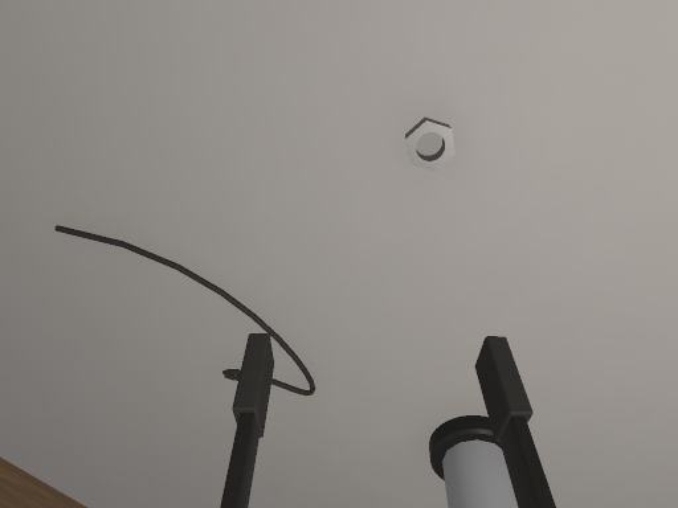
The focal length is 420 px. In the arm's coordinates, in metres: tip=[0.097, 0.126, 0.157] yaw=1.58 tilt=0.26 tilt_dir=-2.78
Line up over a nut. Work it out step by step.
Nut: at (440, 155)
Going straight down, the gripper lands at: (384, 163)
Offset right in the image ≈ 0.039 m
Offset up in the image ≈ 0.011 m
Image right, in the arm's axes = (cos(yaw), sin(yaw)) = (cos(1.58), sin(1.58)) = (-0.009, 1.000)
Image up, in the arm's axes = (-sin(yaw), cos(yaw)) = (-1.000, -0.009)
Move = offset right × image right + offset up × image up = 0.039 × (-0.009, 1.000) + 0.011 × (-1.000, -0.009) = (-0.011, 0.039) m
Goal = tip + move = (0.097, 0.126) + (-0.011, 0.039) = (0.086, 0.165) m
Distance to move = √((-0.011)² + 0.039²) = 0.041 m
Already lined up (within 0.02 m)? 0.041 ≥ 0.02, so no
